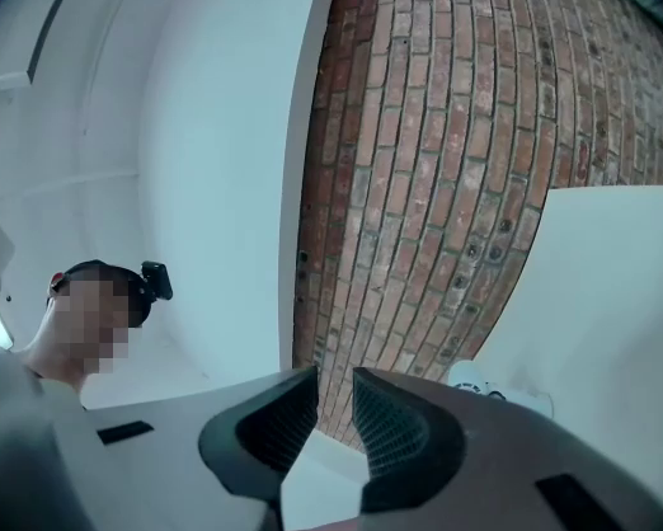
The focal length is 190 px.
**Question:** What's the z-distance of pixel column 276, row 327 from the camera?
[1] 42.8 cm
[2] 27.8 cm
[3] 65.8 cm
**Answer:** 3

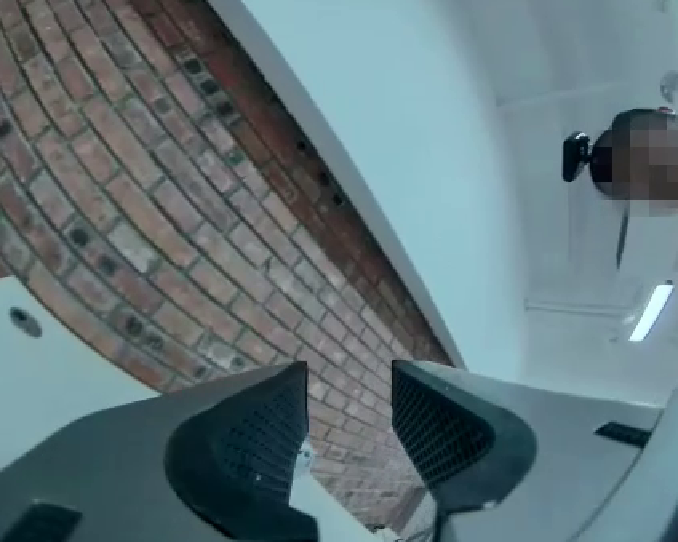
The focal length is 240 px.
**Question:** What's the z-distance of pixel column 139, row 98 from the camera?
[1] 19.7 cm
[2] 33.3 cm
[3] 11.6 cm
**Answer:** 2

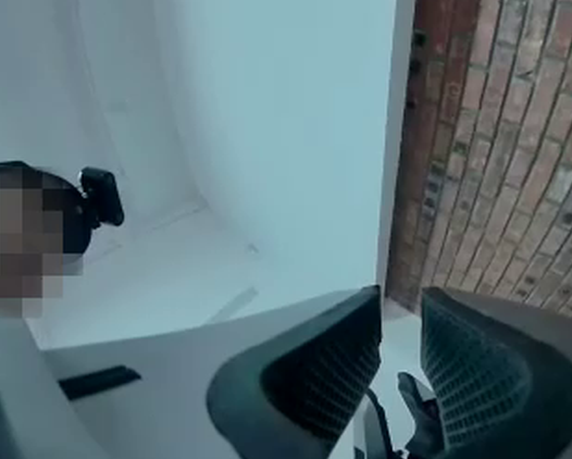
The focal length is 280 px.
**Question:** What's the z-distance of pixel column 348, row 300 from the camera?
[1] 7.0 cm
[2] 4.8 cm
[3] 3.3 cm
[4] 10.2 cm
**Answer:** 4

